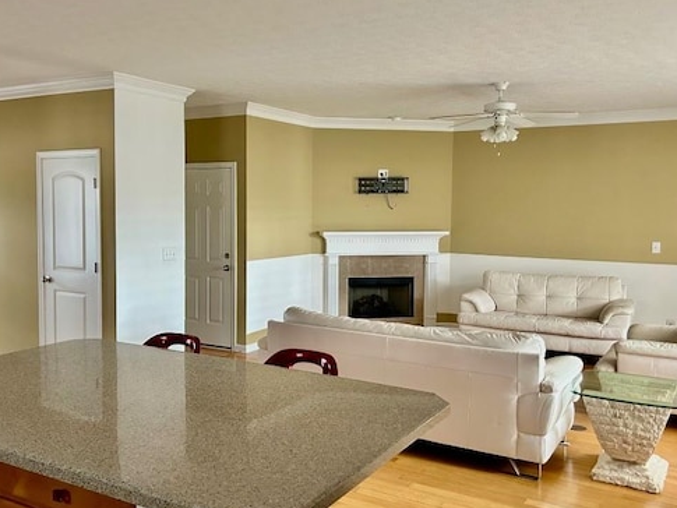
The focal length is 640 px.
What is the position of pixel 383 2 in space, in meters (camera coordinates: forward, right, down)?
(3.34, 0.23, -1.32)

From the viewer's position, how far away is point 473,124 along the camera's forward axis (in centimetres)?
791

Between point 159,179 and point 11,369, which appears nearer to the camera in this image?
point 11,369

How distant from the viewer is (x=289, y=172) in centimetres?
759

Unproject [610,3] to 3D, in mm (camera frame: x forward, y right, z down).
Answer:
(3389, 1423, -1314)

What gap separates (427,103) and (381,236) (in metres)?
1.97

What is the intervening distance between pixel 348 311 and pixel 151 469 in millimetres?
6722

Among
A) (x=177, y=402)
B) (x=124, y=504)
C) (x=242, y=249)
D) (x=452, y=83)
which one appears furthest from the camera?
(x=242, y=249)

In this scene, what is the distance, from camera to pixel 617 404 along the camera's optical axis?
3878 mm

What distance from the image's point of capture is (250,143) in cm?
680

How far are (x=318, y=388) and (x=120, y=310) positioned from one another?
3563 mm

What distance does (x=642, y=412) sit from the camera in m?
3.86

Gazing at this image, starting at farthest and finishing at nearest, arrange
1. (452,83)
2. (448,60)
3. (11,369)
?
(452,83), (448,60), (11,369)

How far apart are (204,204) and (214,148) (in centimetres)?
64

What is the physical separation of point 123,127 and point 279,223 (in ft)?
8.33

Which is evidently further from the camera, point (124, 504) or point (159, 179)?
point (159, 179)

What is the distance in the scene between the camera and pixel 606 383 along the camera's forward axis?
417 centimetres

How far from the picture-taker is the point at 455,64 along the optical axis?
15.9ft

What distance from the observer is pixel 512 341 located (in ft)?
12.7

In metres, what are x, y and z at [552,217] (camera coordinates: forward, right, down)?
(7.81, 2.56, -0.45)

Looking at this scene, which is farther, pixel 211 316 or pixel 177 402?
pixel 211 316

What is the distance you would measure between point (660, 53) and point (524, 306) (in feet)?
11.5

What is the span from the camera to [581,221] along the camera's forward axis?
25.1 feet
